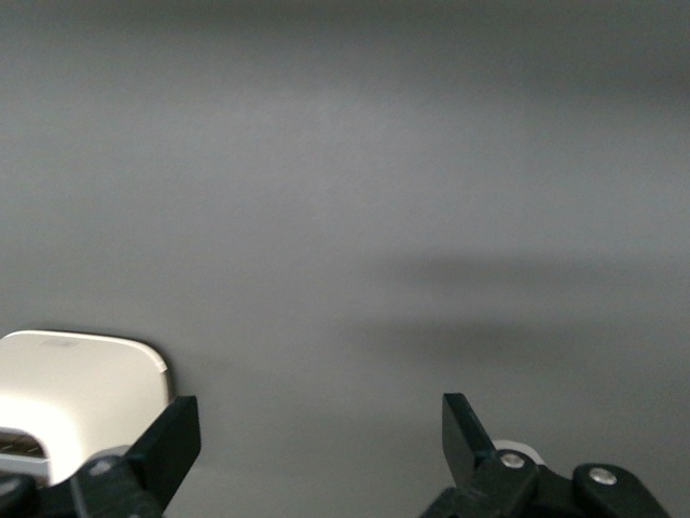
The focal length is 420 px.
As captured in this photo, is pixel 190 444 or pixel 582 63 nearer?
pixel 190 444

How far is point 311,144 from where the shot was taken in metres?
0.450

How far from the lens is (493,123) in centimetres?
42.4

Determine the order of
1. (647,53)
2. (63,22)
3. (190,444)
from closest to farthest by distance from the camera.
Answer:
(190,444) → (647,53) → (63,22)

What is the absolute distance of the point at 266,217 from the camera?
0.472 meters

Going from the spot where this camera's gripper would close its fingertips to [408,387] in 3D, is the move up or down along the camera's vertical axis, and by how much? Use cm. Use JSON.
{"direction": "down", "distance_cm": 8.4}

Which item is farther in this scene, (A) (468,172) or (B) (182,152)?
(B) (182,152)

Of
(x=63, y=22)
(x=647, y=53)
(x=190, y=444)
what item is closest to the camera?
(x=190, y=444)

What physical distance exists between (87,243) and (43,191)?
80mm

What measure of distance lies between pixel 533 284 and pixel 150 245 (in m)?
0.440

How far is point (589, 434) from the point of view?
474mm

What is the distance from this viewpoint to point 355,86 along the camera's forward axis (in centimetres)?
43.4

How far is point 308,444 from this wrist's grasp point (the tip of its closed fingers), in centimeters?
39.4

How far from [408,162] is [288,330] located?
23.5cm

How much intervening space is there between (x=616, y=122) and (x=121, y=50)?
1.725 ft

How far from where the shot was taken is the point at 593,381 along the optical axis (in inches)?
18.17

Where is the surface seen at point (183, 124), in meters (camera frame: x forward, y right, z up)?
(0.463, -0.183, 0.155)

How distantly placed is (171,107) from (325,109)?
6.79 inches

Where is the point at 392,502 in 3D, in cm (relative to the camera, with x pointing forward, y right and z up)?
(52.2, 5.6, -30.0)

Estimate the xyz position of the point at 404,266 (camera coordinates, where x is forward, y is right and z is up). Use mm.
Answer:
(463, 62, -3)

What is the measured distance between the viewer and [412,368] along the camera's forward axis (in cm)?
48.5

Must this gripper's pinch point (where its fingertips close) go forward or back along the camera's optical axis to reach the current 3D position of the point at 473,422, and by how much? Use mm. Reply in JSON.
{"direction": "back", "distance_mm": 38}

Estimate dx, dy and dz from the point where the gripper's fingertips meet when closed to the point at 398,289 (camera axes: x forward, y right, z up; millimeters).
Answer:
(305, 66, 33)

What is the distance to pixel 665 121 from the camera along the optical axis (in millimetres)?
405

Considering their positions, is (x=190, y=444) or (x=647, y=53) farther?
(x=647, y=53)

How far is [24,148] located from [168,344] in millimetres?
288

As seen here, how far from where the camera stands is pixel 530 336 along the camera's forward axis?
1.511 ft
